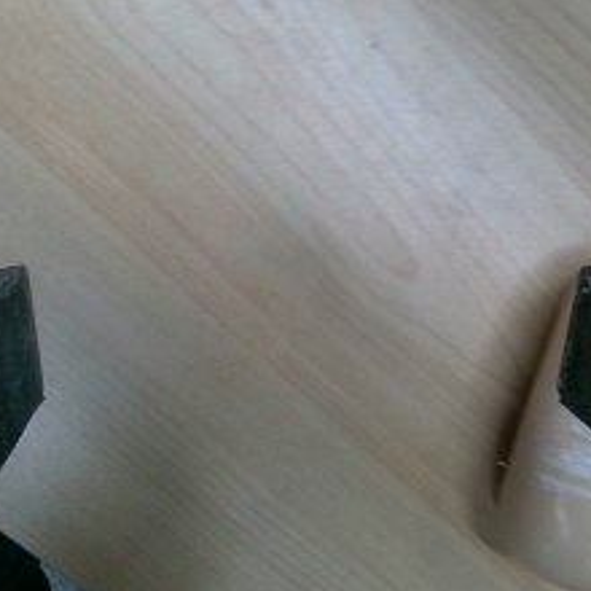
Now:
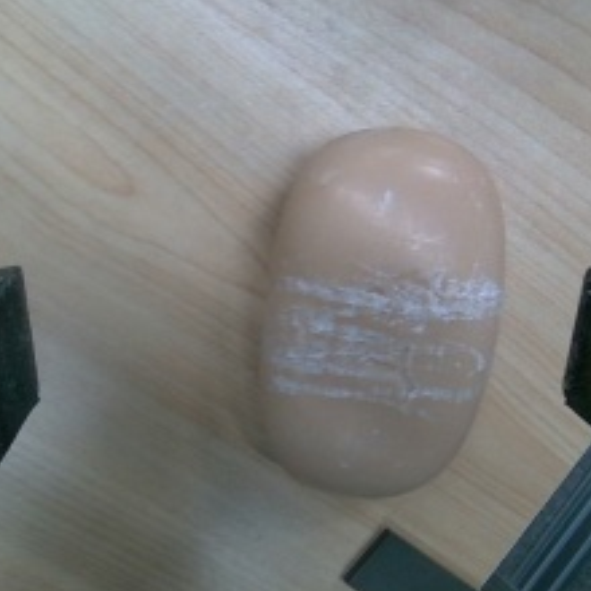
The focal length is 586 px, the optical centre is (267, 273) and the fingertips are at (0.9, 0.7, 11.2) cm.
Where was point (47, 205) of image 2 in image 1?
[333, 276]
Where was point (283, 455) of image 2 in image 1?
[526, 547]
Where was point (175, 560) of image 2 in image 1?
out of view
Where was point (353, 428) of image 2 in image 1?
out of view
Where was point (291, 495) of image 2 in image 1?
[499, 583]
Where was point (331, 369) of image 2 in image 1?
out of view
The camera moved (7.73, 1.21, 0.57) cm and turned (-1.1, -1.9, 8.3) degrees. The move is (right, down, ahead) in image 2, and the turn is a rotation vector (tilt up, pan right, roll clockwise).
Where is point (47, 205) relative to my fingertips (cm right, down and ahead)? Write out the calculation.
Same point in image 1: (333, 276)
Lens distortion: small
Without the rotation = (333, 276) rotated by (1.1, 1.9, -8.3) degrees = (352, 254)
Shift in x = 352 − 47 = 305 px
Pixels from centre = 352 − 267 = 85 px
Depth = (focal length × move right − pixels from centre × move ahead) / shift = (586 × 7.73 − 85 × 0.57) / 305 = (4529.78 − 48.45) / 305 = 4481.33 / 305 = 14.7 cm
Right of the camera = (x − centre x) × depth / focal length = (47 − 267) × 14.7 / 586 = -5.5 cm
Down from the camera = (y − centre y) × depth / focal length = (205 − 273) × 14.7 / 586 = -1.7 cm
From the fingertips = (right, down, depth) − fingertips = (-5.5, -1.7, 14.7) − (0.9, 0.7, 11.2) = (-6.4, -2.4, 3.5) cm
Would closing now pinch that exact spot? no
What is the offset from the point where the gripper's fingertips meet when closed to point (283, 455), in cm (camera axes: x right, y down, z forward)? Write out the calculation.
Same point in image 1: (526, 547)
Lens distortion: small
Without the rotation = (526, 547) rotated by (1.1, 1.9, -8.3) degrees = (584, 496)
Shift in x = 584 − 283 = 301 px
Pixels from centre = 584 − 267 = 317 px
Depth = (focal length × move right − pixels from centre × move ahead) / shift = (586 × 7.73 − 317 × 0.57) / 301 = (4529.78 − 180.69) / 301 = 4349.09 / 301 = 14.4 cm
Right of the camera = (x − centre x) × depth / focal length = (283 − 267) × 14.4 / 586 = 0.4 cm
Down from the camera = (y − centre y) × depth / focal length = (455 − 273) × 14.4 / 586 = 4.5 cm
From the fingertips = (right, down, depth) − fingertips = (0.4, 4.5, 14.4) − (0.9, 0.7, 11.2) = (-0.5, 3.8, 3.2) cm
Would closing now pinch that exact spot? no
